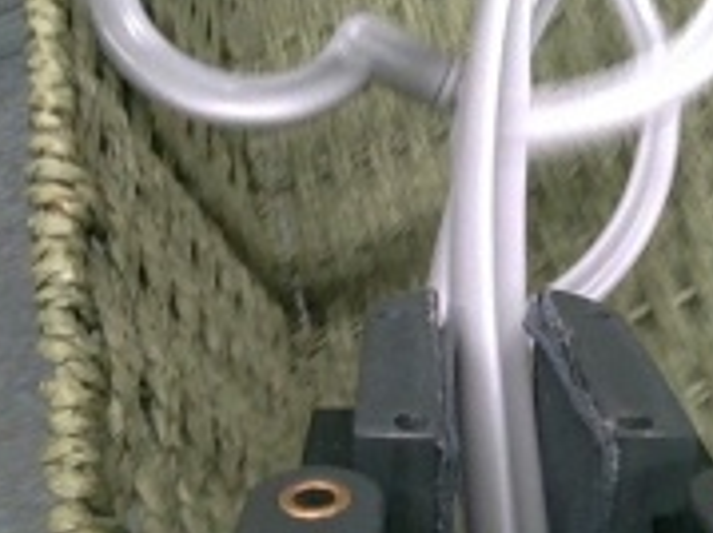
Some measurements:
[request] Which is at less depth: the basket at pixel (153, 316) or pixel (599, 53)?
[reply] the basket at pixel (153, 316)
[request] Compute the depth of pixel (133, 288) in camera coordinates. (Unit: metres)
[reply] 0.138 m
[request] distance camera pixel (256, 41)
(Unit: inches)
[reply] 11.4 in
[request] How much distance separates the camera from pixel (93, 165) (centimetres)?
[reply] 13.8 cm
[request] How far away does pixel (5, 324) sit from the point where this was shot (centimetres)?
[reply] 108.0 cm
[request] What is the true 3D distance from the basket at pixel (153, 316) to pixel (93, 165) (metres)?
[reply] 0.025 m
